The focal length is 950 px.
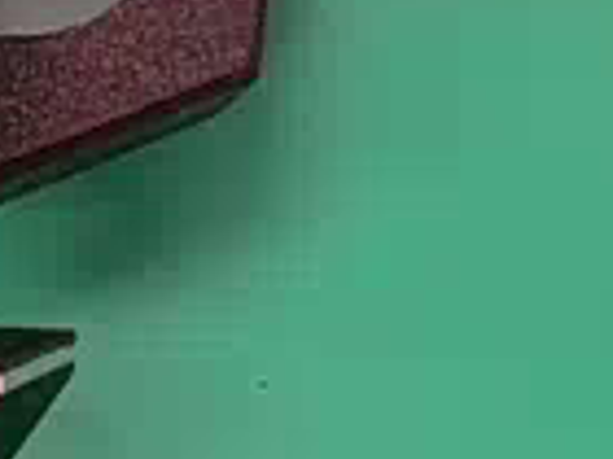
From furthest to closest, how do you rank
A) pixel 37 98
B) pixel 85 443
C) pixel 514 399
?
1. pixel 514 399
2. pixel 85 443
3. pixel 37 98

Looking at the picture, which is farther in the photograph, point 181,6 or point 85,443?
point 85,443

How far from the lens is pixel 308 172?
8.62 inches

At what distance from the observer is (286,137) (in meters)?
0.218

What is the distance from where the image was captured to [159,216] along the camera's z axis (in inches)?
8.34

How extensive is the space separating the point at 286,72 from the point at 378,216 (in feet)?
0.130

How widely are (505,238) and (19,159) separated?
116mm

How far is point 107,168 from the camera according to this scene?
0.209 meters

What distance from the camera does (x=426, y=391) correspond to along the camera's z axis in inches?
8.80

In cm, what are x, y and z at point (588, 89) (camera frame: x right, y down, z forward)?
(7.3, -3.6, 23.5)

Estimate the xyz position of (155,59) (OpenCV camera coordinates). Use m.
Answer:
(-0.025, -0.029, 0.166)

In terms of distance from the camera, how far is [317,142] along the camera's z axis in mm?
220

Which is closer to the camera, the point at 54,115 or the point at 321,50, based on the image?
the point at 54,115

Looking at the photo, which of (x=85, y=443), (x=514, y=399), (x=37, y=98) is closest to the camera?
(x=37, y=98)

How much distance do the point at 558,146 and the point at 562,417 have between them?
0.067 metres

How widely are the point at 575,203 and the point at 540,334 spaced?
0.034 m

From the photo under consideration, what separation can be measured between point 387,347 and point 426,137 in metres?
0.050

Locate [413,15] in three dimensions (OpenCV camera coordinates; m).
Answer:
(0.026, -0.052, 0.225)

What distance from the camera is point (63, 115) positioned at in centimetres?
16.4

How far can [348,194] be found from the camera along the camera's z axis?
0.725 ft

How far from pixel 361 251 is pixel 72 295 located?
0.062m

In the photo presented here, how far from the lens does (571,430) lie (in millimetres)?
231

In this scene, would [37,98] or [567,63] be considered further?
[567,63]
